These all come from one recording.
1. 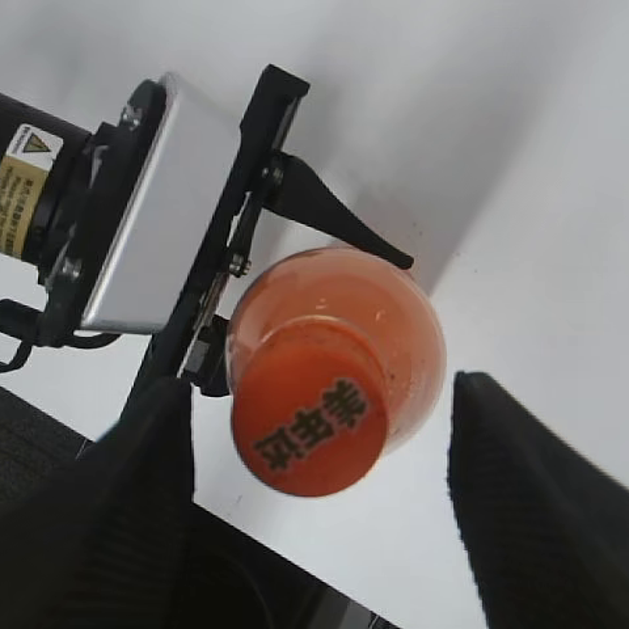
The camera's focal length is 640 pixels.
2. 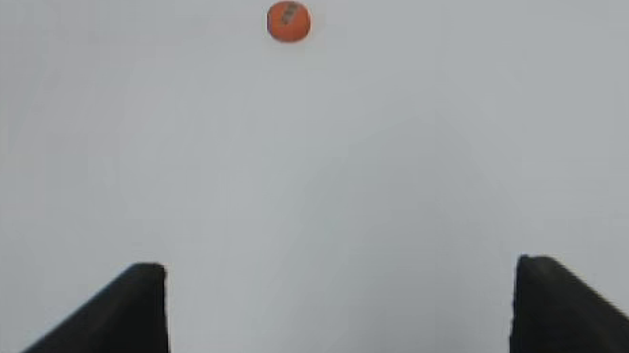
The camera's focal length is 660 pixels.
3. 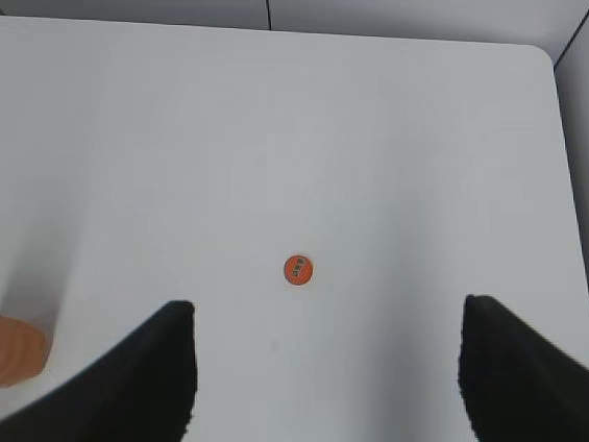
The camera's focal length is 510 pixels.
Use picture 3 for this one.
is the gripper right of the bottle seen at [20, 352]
yep
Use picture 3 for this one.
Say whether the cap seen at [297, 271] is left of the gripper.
yep
